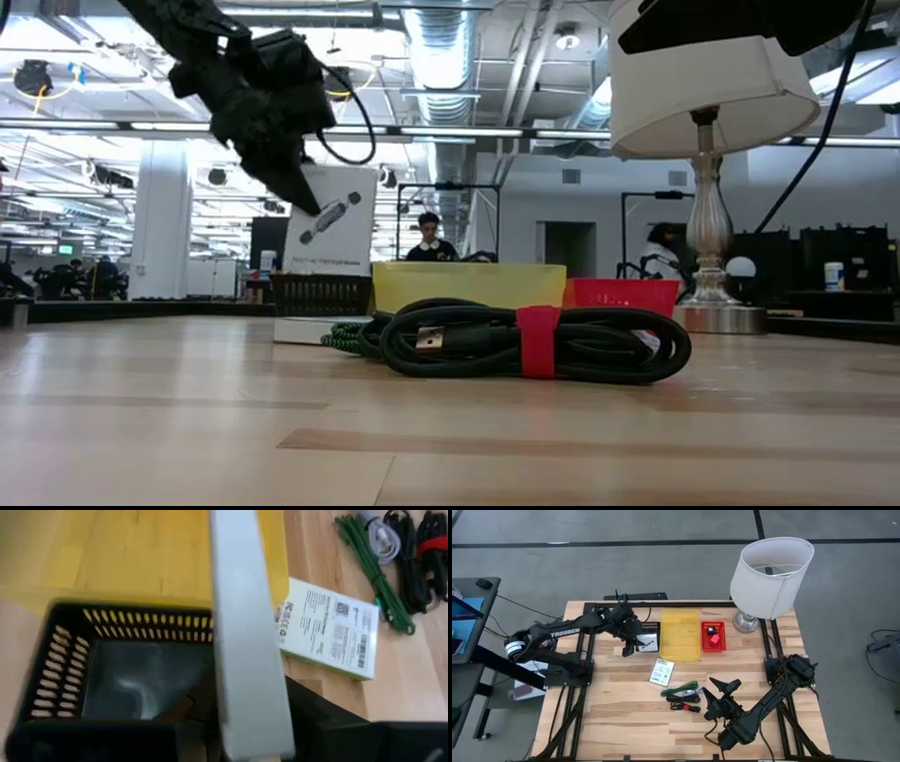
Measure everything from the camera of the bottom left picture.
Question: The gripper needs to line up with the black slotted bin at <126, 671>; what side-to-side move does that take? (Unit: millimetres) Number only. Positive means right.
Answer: -104

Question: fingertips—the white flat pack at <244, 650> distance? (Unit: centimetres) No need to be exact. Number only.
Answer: 5

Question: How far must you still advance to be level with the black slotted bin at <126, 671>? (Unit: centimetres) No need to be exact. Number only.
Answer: 9

